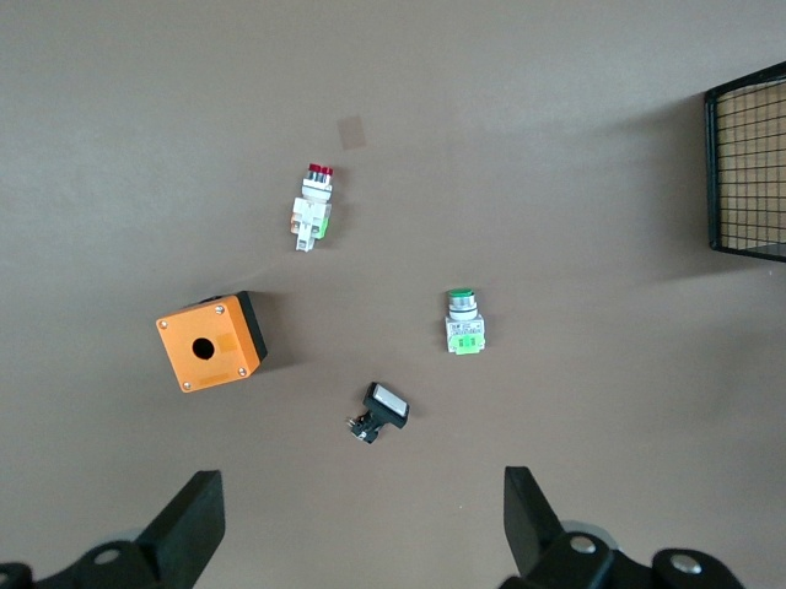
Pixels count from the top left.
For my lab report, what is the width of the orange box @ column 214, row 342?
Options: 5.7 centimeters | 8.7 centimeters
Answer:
8.7 centimeters
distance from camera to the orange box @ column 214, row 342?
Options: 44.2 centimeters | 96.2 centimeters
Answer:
44.2 centimeters
